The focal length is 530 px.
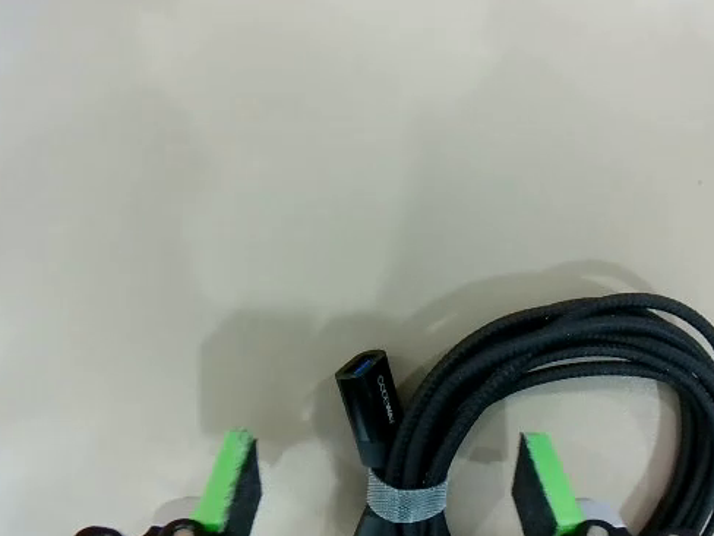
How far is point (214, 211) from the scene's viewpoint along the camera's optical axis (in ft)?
0.502

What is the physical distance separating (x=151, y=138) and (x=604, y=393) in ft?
0.533

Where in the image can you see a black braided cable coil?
(597, 418)

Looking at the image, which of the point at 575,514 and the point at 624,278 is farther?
the point at 624,278

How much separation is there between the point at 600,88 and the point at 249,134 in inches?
4.15

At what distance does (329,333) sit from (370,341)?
12 millimetres

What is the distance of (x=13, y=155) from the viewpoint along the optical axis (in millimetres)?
154

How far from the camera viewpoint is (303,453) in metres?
0.161

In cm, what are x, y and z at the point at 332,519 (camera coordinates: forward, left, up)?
(16.4, 0.9, -8.3)

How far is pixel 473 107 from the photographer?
14.6 centimetres

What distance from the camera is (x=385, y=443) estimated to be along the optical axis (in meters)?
0.140

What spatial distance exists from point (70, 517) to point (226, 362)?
3.88 inches

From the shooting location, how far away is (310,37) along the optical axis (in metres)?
0.146

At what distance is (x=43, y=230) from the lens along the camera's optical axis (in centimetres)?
15.6

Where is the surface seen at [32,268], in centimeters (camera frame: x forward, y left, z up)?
(15.8, 11.0, 0.1)

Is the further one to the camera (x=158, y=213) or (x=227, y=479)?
(x=158, y=213)

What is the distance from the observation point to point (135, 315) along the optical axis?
158 millimetres
